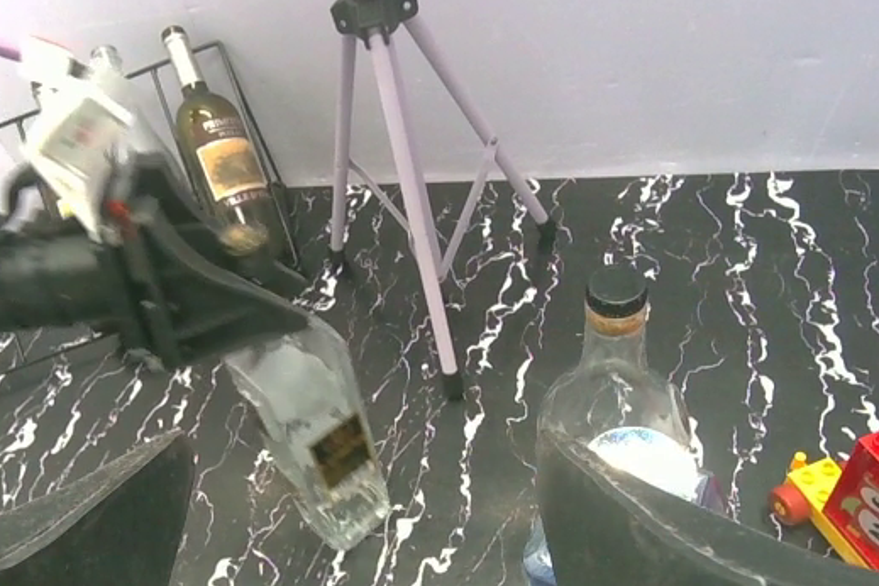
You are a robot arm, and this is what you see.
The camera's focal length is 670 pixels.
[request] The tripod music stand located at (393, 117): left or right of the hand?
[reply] right
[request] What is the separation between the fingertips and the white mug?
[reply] I don't see the white mug anywhere in the frame.
